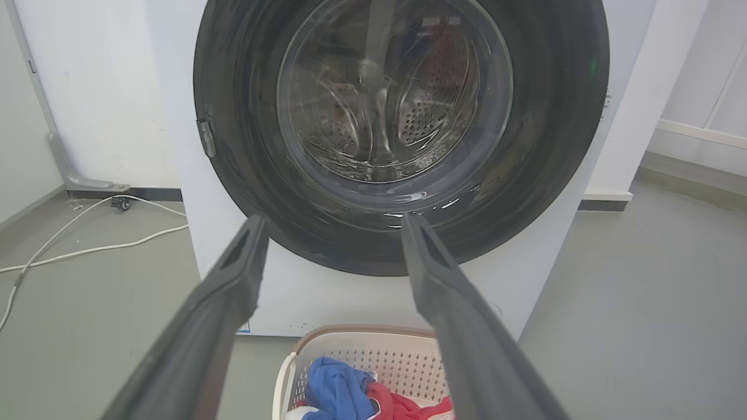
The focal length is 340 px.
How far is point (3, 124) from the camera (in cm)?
90.2
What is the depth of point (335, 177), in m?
0.531
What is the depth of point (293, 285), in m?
0.597
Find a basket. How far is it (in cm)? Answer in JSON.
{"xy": [395, 352], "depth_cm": 55.6}
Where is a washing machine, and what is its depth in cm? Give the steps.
Position in the image: (384, 92)
Edge pixels: (174, 152), (599, 152)
Size in the image = 599 - 174 = 425 px
Physical size ≈ 59.8 cm
Distance from the camera = focal length × physical size / size in the image = 340 × 59.8 / 425 = 47.8 cm
